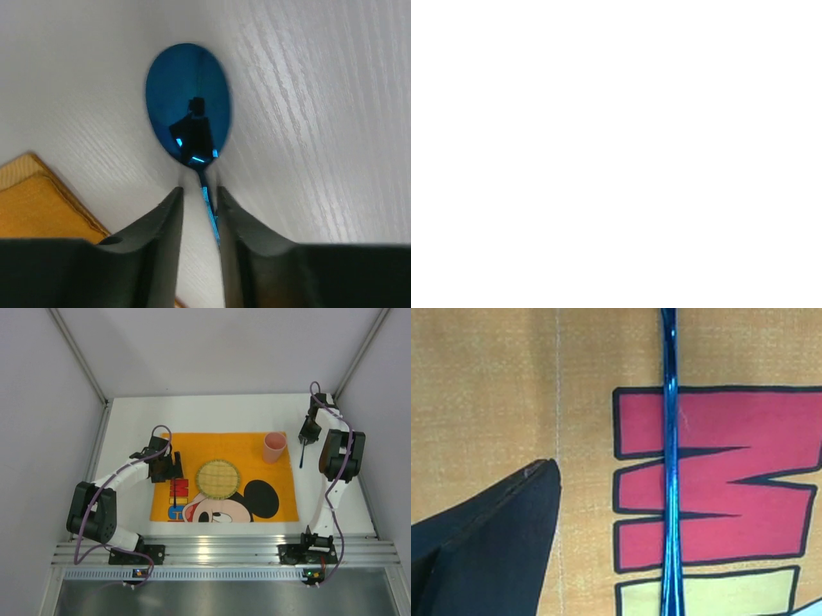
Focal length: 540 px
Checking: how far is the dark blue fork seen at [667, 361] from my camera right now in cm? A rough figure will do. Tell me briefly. The range from the camera to the dark blue fork seen at [667, 361] is 16 centimetres.
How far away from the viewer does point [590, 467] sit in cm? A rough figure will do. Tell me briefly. From the lens, point [590, 467] is about 18 centimetres away.
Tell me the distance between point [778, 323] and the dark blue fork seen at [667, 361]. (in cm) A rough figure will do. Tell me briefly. Going straight from point [778, 323] to the dark blue fork seen at [667, 361] covers 4 centimetres.
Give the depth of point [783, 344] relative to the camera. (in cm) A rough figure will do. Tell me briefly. The camera sees point [783, 344] at a depth of 16 centimetres.
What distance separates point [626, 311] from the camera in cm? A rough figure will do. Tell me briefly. The z-distance from the camera to point [626, 311] is 15 centimetres.
